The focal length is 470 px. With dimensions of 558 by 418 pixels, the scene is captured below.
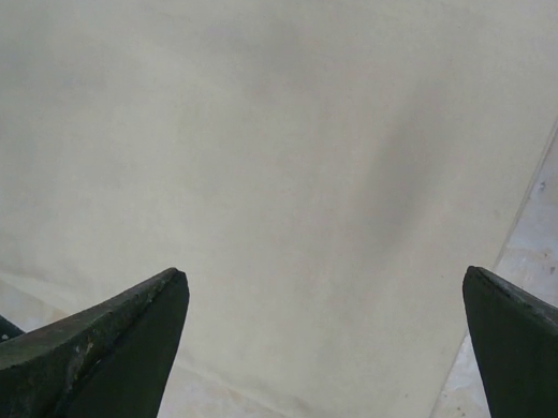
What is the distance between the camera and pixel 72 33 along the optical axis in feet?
1.201

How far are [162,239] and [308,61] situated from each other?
16.8 cm

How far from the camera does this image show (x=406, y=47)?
302 mm

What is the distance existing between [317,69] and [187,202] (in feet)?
0.440

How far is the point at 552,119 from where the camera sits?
0.919 ft

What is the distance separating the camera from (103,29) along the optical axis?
0.359 metres

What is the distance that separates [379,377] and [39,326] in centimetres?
27.5

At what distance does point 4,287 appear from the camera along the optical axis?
0.402 meters

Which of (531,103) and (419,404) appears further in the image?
(419,404)

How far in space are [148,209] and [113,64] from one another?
0.360 feet

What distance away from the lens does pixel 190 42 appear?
1.121ft

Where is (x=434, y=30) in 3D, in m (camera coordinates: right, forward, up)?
(0.103, 0.296, 0.118)

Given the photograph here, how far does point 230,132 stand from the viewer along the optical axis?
338 mm

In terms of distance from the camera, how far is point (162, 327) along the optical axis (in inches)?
5.13

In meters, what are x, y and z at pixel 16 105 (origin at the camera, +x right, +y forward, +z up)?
(-0.200, 0.383, 0.080)

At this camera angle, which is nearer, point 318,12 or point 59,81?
point 318,12

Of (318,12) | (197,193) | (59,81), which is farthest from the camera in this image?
(59,81)

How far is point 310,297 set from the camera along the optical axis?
1.089ft

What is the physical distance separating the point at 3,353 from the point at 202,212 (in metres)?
0.263

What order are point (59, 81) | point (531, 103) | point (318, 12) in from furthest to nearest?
point (59, 81)
point (318, 12)
point (531, 103)

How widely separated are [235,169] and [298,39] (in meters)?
0.101

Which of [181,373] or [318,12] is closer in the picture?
[318,12]

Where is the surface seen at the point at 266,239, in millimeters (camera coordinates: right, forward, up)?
(-8, 337, -22)
